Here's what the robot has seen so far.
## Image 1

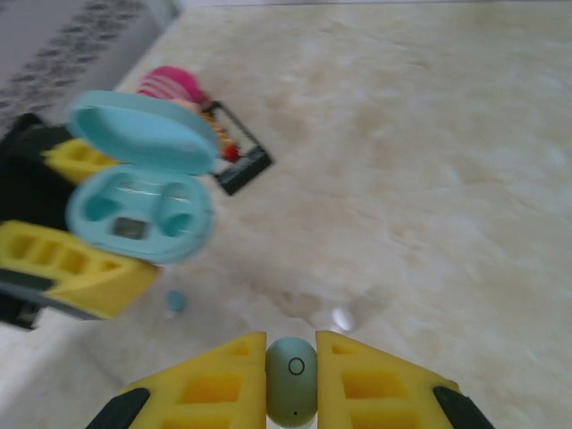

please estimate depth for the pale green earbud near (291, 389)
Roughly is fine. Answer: ~8 cm
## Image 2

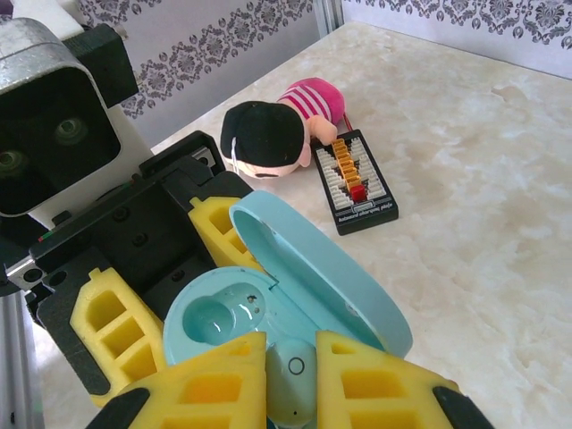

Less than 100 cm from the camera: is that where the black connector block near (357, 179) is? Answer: yes
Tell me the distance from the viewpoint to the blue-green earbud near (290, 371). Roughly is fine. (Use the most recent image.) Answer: ~8 cm
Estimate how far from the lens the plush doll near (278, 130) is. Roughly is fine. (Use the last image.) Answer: ~40 cm
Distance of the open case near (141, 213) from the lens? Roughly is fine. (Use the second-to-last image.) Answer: ~14 cm
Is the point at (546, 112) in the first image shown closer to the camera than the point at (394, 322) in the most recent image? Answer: no
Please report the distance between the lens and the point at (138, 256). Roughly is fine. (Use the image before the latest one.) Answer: ~14 cm
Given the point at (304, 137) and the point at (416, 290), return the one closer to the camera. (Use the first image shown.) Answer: the point at (416, 290)
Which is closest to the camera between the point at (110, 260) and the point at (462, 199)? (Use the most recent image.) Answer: the point at (110, 260)
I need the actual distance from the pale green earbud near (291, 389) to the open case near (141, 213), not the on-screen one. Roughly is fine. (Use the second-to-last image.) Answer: ~9 cm
